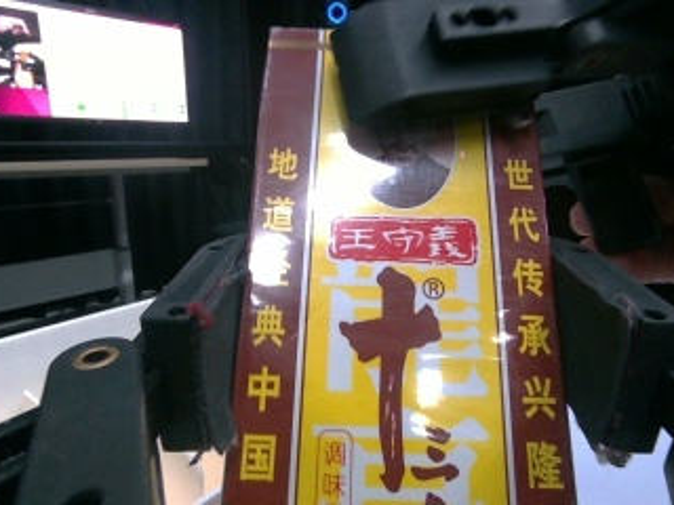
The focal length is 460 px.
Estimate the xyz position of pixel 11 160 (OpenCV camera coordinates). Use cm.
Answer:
(-68.2, -19.2, 96.5)

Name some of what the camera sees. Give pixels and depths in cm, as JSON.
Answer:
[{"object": "box", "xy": [399, 264], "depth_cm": 8.1}, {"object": "lit monitor", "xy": [76, 57], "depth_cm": 147.7}]

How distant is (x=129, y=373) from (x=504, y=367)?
2.28 inches

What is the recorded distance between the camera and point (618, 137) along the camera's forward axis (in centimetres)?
12.6

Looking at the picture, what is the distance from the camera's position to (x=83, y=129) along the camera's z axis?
1.64m

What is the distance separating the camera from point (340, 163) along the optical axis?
8.9cm

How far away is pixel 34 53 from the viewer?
140.7 centimetres

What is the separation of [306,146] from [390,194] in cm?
1.9

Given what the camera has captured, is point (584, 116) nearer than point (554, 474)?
No

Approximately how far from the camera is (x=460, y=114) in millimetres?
89

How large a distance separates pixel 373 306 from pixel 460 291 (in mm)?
15

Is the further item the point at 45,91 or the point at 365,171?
the point at 45,91

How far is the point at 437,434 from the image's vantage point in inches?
2.89

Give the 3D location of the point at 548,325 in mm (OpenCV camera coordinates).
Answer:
(37, 13, 78)

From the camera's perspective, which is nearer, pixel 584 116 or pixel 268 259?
pixel 268 259

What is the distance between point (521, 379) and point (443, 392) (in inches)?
0.52

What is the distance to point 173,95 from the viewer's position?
1.70 meters

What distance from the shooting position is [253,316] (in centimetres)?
8.0
